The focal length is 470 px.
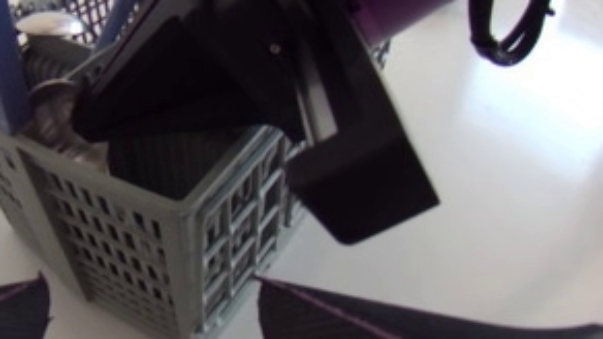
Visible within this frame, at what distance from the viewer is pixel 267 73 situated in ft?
0.363

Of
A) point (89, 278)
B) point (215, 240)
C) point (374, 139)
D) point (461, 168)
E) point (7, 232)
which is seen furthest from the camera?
point (461, 168)

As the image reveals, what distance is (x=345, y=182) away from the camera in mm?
71

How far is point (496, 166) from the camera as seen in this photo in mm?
322

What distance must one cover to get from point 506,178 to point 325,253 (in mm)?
154

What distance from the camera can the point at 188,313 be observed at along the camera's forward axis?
6.52 inches

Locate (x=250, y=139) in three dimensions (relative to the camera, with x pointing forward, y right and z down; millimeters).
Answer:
(151, -16, -10)

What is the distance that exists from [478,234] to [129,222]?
0.716 ft

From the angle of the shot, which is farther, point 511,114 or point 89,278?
point 511,114

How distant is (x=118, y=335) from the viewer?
20.4 centimetres

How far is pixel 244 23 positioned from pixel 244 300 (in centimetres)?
15.8

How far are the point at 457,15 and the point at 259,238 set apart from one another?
15.90 inches

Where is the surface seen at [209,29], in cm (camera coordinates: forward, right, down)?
(10.2, -2.0, -3.2)

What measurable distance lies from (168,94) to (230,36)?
0.117 feet

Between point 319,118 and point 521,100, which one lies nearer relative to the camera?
point 319,118

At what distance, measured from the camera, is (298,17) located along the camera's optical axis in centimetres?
9.8

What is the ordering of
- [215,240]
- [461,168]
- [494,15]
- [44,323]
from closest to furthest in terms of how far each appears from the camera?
[44,323] → [215,240] → [461,168] → [494,15]

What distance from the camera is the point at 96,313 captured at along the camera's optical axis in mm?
210

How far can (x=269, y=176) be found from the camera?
18.0cm

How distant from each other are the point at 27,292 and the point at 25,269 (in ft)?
0.556

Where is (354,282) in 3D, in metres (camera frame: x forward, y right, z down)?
(0.245, 0.030, 0.059)

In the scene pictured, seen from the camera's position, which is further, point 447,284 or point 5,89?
point 447,284

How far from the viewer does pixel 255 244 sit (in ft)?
0.642
